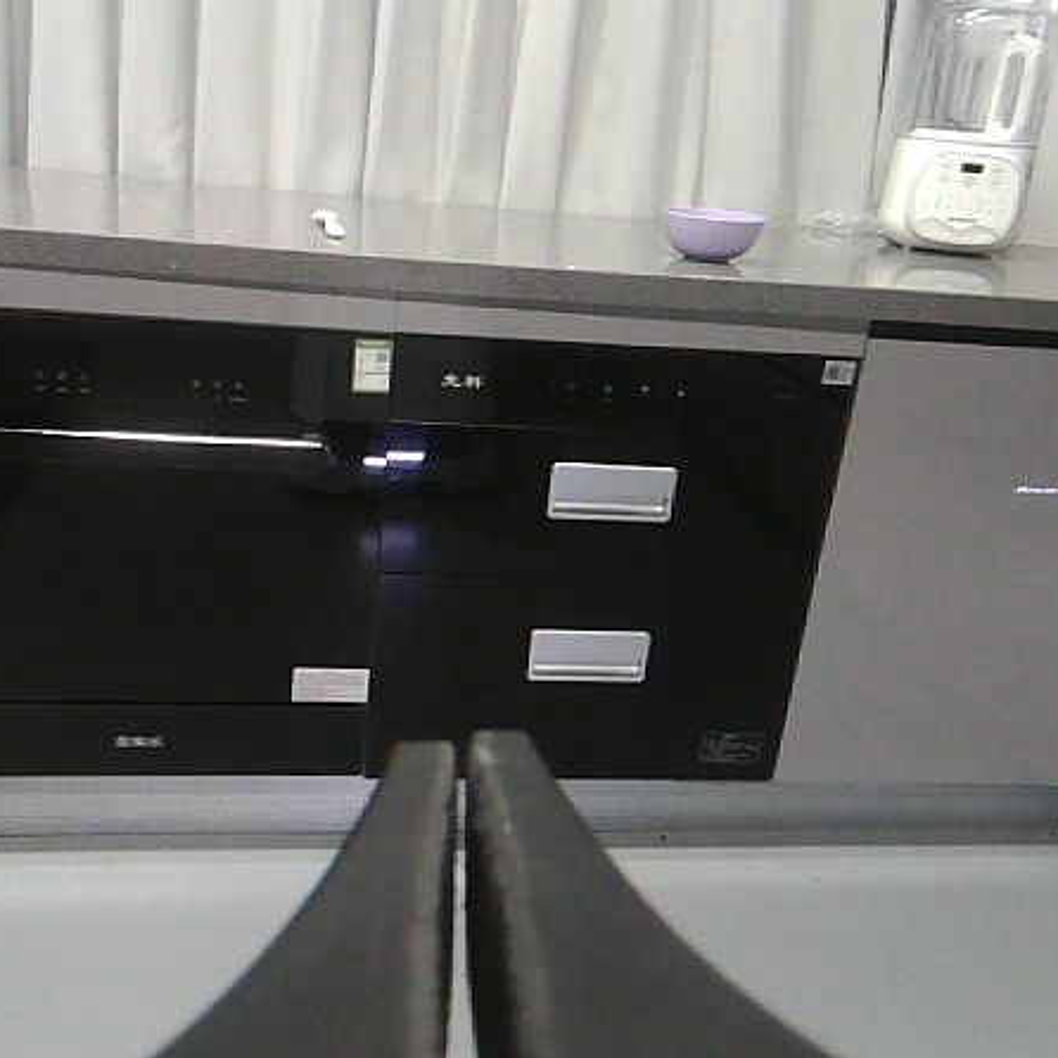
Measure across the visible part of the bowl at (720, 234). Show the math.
Real span ≈ 10.8 cm
Edges: (668, 230), (755, 238)
Span in the image = √((755 − 668)² + (238 − 230)²) = 87 px
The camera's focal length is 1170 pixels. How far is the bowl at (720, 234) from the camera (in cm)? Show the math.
Depth = focal length × real span / span in the image = 1170 × 10.8 / 87 = 145.2 cm
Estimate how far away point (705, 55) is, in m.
1.919
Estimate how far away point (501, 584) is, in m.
1.511
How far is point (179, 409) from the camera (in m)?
1.372
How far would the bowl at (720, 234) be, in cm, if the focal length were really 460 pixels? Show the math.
Depth = focal length × real span / span in the image = 460 × 10.8 / 87 = 57.1 cm
